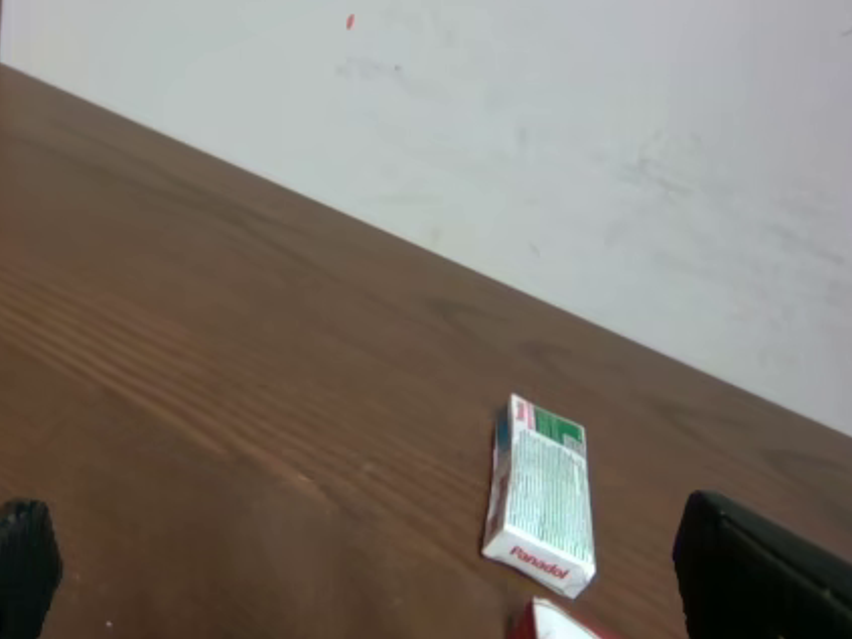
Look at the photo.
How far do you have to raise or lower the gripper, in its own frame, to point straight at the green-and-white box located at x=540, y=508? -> down: 0.167 m
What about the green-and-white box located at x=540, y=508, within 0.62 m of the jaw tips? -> yes
